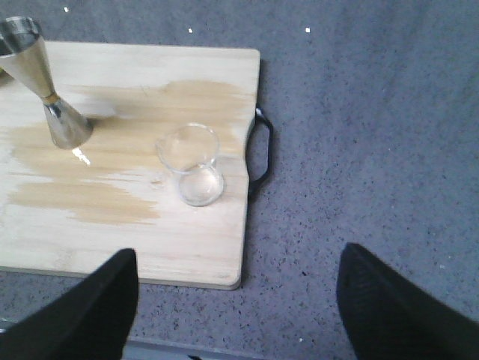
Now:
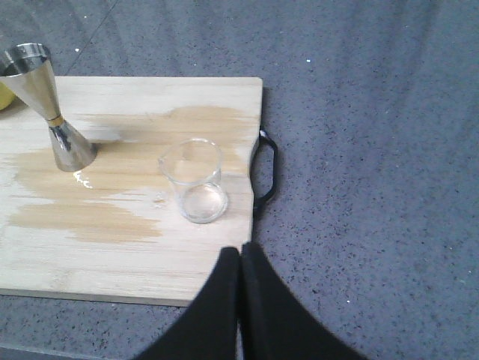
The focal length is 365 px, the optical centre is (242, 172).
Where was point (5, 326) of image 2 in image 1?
[12, 302]
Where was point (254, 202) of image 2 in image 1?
[249, 185]
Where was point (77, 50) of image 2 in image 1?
[66, 9]
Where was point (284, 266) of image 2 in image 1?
[276, 249]
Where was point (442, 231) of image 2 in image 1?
[427, 217]
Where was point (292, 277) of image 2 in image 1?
[283, 259]
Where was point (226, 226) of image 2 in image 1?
[222, 209]
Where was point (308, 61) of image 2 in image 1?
[307, 30]
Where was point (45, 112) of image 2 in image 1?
[39, 91]
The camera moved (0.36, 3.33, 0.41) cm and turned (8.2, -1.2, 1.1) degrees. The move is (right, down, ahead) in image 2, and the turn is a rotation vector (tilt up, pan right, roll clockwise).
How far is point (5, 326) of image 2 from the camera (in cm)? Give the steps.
In image 1: (12, 302)
Lens distortion: small
With the camera's turn undone = (12, 302) rotated by (-8.2, 1.2, -1.1) degrees = (11, 367)
Parallax in y = 367 − 326 = 41 px
Pixels from centre = 367 − 172 = 195 px
Depth = (focal length × move down − pixels from centre × move ahead) / parallax = (365 × 3.33 − 195 × 0.41) / 41 = (1215.45 − 79.95) / 41 = 1135.5 / 41 = 27.7 cm
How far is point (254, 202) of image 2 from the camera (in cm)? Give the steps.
In image 1: (249, 185)
Lens distortion: small
With the camera's turn undone = (249, 185) rotated by (-8.2, 1.2, -1.1) degrees = (258, 238)
Parallax in y = 238 − 202 = 36 px
Pixels from centre = 238 − 172 = 66 px
Depth = (focal length × move down − pixels from centre × move ahead) / parallax = (365 × 3.33 − 66 × 0.41) / 36 = (1215.45 − 27.06) / 36 = 1188.39 / 36 = 33.0 cm
